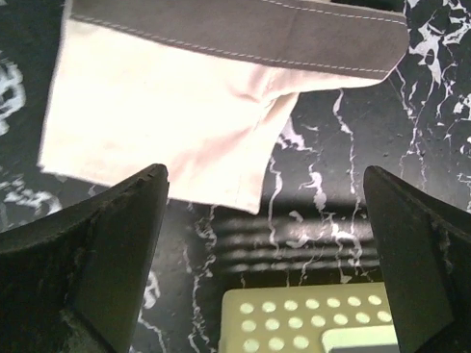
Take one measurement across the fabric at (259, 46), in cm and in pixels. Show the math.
Physical size ~ 18.4 cm
Opposite edges: (64, 17), (393, 66)
Size in the image = sqrt((393 - 64)**2 + (66 - 17)**2) = 333 px
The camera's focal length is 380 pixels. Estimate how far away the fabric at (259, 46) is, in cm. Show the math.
Depth = focal length * physical size / size in the image = 380 * 18.4 / 333 = 21.0 cm
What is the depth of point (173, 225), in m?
0.247
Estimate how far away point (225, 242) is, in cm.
25.6
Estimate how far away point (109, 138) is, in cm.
21.9
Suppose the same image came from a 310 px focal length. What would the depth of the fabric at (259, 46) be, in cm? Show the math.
Depth = focal length * physical size / size in the image = 310 * 18.4 / 333 = 17.1 cm
